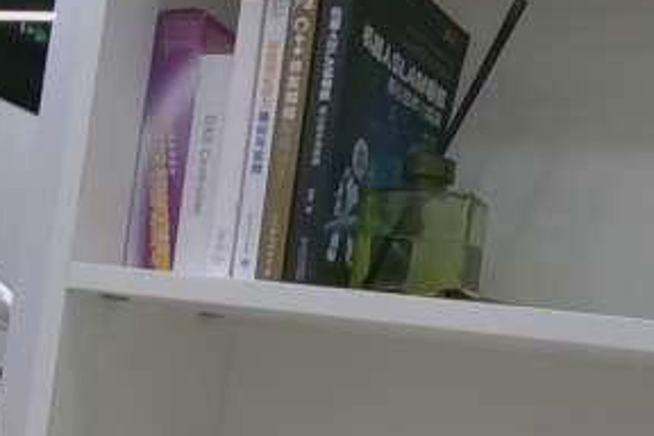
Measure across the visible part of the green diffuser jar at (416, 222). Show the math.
Real size ≈ 9.4 cm
Edges: (363, 216), (484, 231)
Apparent size = √((484 - 363)² + (231 - 216)²) = 122 px
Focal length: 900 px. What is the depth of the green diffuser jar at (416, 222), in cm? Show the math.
Depth = focal length · real size / apparent size = 900 · 9.4 / 122 = 69.3 cm
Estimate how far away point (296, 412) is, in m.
0.821
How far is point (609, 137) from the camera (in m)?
0.758
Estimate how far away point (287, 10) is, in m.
0.640
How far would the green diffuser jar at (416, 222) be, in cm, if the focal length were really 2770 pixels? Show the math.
Depth = focal length · real size / apparent size = 2770 · 9.4 / 122 = 213.4 cm
